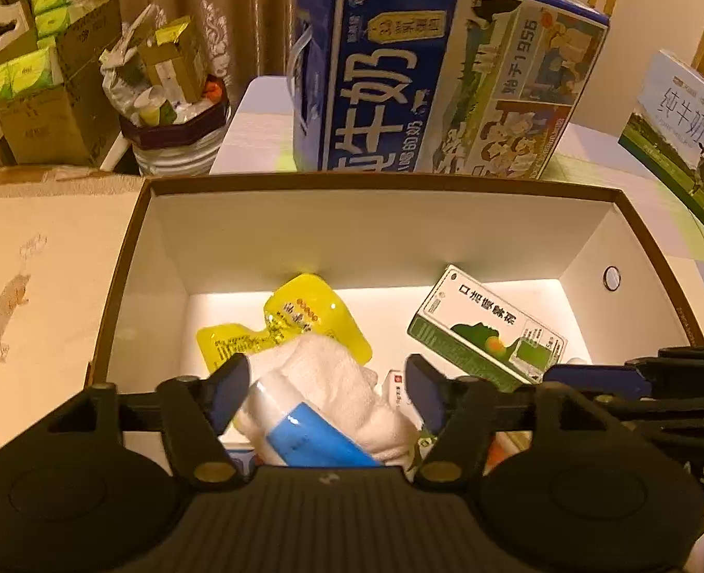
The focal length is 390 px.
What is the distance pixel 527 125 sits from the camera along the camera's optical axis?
0.34 meters

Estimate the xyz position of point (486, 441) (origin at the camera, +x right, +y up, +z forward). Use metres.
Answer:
(0.028, -0.032, 0.071)

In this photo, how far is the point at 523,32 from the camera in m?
0.24

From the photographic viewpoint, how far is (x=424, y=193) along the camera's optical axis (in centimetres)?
23.1

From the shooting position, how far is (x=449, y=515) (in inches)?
2.04

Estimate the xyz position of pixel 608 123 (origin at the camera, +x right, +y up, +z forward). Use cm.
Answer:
(66.2, 40.1, 76.2)

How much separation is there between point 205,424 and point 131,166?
3.623 feet

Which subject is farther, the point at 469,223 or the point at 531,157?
the point at 531,157

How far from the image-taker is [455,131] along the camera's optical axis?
321 millimetres

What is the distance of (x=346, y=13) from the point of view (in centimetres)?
20.4

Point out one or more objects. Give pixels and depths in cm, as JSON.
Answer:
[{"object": "cloth", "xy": [333, 380], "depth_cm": 19.1}]

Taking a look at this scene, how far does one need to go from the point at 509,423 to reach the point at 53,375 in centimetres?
66.8

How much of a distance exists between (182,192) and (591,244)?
1.055 ft

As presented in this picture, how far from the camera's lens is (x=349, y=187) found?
0.22 metres

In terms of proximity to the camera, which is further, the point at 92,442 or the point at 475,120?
the point at 475,120

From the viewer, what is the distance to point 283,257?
264mm

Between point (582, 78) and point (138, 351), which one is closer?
point (138, 351)

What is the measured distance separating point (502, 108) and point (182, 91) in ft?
2.62
